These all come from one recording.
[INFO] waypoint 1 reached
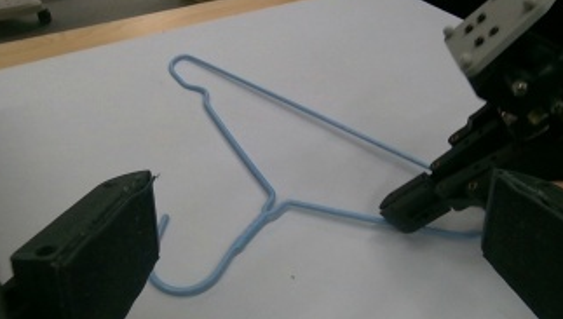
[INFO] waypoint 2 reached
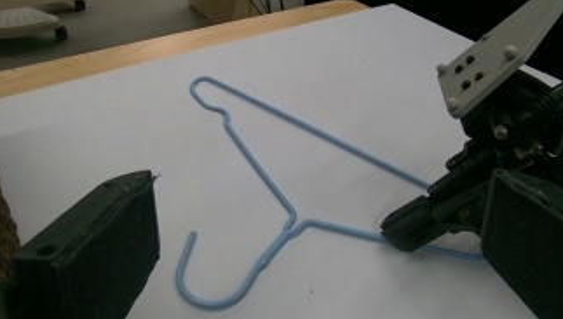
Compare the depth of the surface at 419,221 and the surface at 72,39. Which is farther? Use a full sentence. Of the pair the surface at 419,221 and the surface at 72,39, the one farther out is the surface at 72,39.
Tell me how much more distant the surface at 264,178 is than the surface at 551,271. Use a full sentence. Along the optical axis, the surface at 264,178 is offset behind the surface at 551,271 by 0.245 m.
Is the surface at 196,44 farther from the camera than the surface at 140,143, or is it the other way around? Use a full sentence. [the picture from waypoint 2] Of the surface at 196,44 and the surface at 140,143, the more distant from the viewpoint is the surface at 196,44.
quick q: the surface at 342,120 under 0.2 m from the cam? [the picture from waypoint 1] Nope.
